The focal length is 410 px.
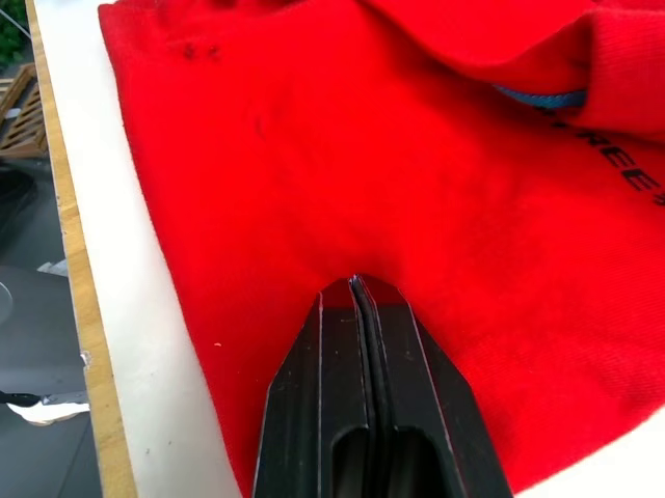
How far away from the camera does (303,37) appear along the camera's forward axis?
0.146m

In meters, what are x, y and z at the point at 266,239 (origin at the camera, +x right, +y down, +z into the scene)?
(-0.017, -0.002, 0.107)

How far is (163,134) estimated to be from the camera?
0.128 m

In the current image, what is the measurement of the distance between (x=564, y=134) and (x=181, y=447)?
12.3 centimetres

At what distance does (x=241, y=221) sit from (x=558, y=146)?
8.8cm

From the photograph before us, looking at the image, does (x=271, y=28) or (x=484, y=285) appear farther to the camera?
(x=271, y=28)

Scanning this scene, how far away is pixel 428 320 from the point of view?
91 millimetres

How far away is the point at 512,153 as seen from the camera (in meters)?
0.110

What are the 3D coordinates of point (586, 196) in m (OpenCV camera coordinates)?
(0.064, -0.012, 0.101)

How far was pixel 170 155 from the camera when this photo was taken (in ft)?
0.401

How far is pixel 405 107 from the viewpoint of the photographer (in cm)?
12.6

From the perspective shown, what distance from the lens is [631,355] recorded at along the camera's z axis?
0.081m

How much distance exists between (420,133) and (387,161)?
1.4 cm

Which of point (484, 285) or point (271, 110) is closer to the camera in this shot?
point (484, 285)

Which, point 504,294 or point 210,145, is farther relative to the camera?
point 210,145

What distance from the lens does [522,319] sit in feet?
0.288

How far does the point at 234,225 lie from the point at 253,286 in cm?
2.0

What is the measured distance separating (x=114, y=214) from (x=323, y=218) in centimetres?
7.1

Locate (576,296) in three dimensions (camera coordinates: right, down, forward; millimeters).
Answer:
(53, 11, 88)

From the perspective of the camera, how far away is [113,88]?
167mm

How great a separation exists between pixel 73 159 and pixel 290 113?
0.084 m
